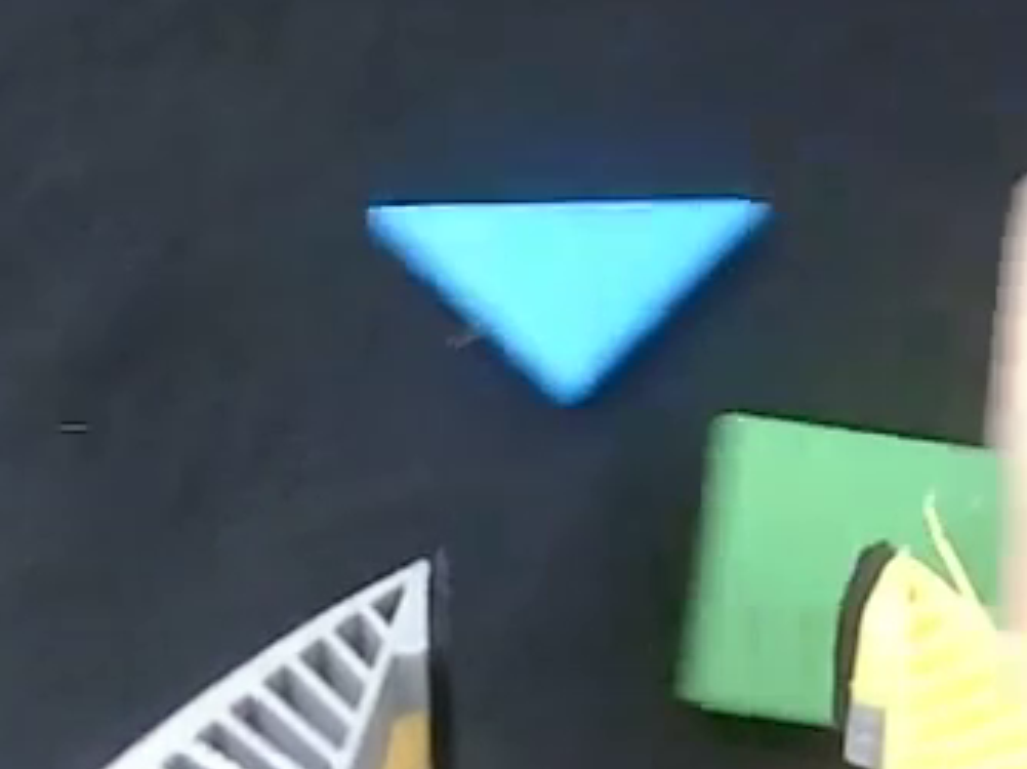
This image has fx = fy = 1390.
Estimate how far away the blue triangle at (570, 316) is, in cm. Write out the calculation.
Real size ≈ 2.6 cm
Edges: (568, 204), (572, 400)
Size in pixels = √((572 - 568)² + (400 - 204)²) = 196 px
Depth = focal length · real size / size in pixels = 1390 · 2.6 / 196 = 18.4 cm
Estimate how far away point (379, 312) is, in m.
0.184
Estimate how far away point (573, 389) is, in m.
0.175
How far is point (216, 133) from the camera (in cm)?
18.9
